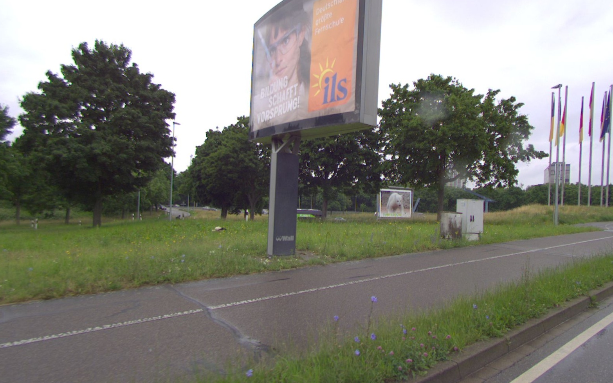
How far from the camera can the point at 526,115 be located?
100ft

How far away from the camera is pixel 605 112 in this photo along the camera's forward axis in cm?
6360

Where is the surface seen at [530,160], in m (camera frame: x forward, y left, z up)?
(32.49, -18.90, 2.45)

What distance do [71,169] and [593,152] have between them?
69.2 m

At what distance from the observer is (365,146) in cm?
3632

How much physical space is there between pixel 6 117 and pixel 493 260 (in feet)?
159

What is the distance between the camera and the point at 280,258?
832 cm

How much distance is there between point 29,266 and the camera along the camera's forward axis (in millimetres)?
6396

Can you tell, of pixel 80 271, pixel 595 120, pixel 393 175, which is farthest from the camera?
pixel 595 120

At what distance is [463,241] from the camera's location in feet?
38.3

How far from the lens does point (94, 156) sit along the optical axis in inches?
1079

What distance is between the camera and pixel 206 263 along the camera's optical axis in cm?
711

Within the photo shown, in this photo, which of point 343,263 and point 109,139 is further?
point 109,139

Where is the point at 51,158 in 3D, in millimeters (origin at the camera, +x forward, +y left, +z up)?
(26410, 17115, 2133)

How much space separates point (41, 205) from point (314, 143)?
51.0 meters

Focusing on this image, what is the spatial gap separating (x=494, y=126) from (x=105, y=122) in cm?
3304

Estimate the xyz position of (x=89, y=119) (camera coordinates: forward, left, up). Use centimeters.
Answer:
(2971, 1635, 520)

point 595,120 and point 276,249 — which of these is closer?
point 276,249

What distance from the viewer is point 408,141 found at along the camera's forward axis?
30797 mm

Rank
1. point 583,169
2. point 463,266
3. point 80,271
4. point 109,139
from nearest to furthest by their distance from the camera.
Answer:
point 80,271 → point 463,266 → point 109,139 → point 583,169

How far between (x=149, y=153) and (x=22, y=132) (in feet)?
33.5

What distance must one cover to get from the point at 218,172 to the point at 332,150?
13752 millimetres
